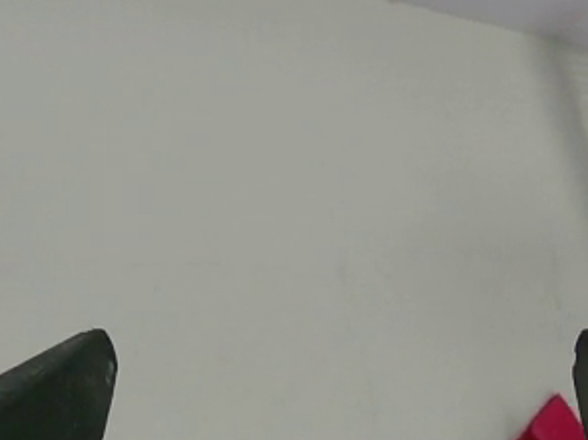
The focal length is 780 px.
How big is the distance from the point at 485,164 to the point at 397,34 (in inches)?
5.33

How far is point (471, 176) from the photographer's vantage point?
65.8 cm

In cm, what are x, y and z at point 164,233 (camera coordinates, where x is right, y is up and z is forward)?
(-8.1, -0.9, 50.0)

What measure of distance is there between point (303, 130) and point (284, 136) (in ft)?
0.063

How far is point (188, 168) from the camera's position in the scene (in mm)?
527

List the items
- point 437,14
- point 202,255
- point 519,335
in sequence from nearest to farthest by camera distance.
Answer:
point 202,255, point 519,335, point 437,14

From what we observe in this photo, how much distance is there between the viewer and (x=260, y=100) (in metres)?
0.580

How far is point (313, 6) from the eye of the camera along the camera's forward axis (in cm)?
64.5

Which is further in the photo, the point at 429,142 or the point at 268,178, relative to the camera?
the point at 429,142

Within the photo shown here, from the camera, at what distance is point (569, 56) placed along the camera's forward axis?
0.803m

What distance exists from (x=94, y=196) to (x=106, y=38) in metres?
0.117

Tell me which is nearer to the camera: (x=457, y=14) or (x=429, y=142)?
(x=429, y=142)

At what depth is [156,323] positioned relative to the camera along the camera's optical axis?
474mm

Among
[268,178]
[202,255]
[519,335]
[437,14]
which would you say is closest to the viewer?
[202,255]

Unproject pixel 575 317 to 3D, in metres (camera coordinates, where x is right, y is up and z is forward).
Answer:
(0.241, -0.084, 0.653)

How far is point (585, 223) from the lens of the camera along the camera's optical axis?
0.708 metres

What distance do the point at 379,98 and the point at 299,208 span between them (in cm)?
13.9

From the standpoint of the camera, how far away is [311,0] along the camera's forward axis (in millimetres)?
647

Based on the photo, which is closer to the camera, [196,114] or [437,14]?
[196,114]

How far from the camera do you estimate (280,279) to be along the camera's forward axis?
0.527m

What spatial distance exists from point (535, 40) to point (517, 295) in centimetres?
29.4

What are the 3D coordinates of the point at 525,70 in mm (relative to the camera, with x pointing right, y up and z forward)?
(225, 145, 754)

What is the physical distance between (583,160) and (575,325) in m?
0.179
